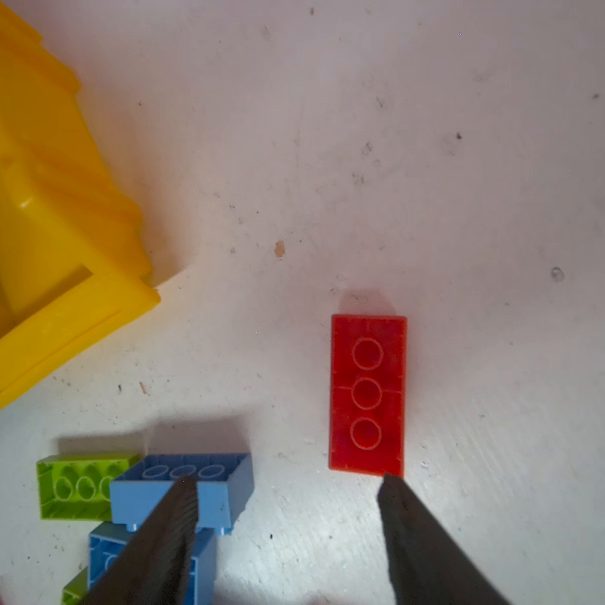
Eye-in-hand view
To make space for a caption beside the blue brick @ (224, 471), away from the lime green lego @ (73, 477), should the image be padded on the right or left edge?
right
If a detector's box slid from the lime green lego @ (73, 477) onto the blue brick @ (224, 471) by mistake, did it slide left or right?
right
